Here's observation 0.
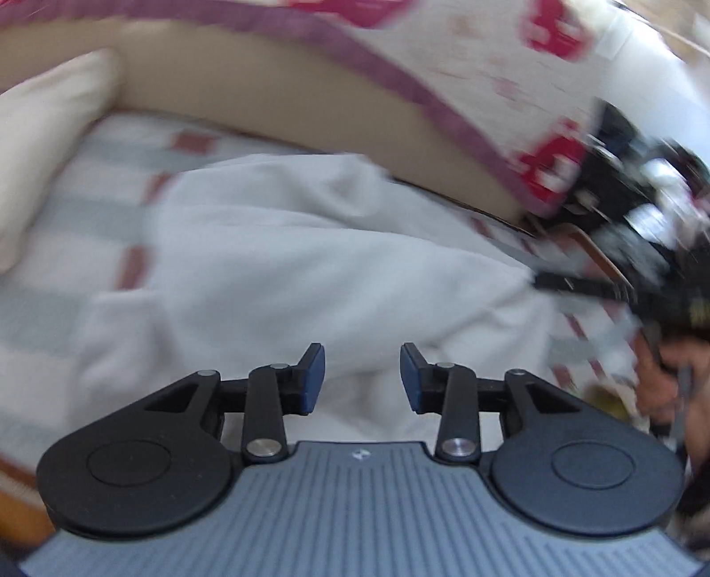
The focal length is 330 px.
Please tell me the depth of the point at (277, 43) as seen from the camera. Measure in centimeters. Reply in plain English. Around 40.2 cm.
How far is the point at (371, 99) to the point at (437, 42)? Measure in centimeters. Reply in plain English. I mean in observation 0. I get 15.6 cm.
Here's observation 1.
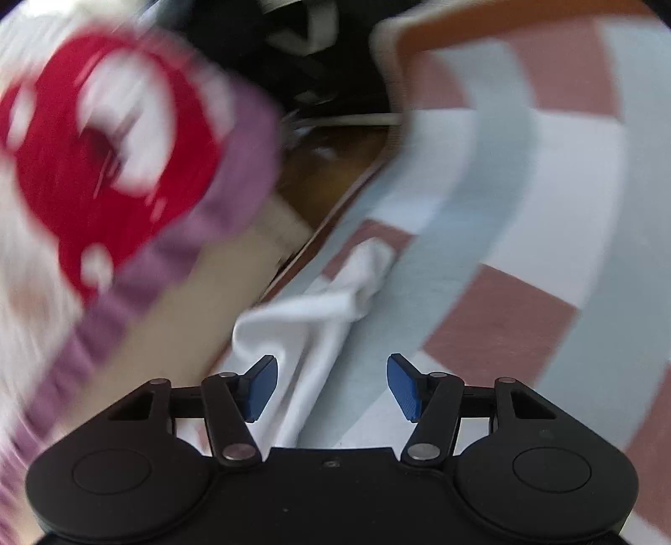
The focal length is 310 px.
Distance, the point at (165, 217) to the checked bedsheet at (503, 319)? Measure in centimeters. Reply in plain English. Close to 26.3 cm.
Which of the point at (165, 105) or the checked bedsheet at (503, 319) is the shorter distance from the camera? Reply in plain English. Looks like the checked bedsheet at (503, 319).
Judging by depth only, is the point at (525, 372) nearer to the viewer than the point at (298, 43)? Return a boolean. true
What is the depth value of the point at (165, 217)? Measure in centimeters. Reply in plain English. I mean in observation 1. The depth is 23.6 cm.
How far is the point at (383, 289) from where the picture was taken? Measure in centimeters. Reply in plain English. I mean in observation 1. Roughly 23.5 cm from the viewpoint.
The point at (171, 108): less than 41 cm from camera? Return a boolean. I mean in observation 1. true
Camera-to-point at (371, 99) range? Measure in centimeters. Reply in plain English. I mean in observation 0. It's 51.4 cm away.
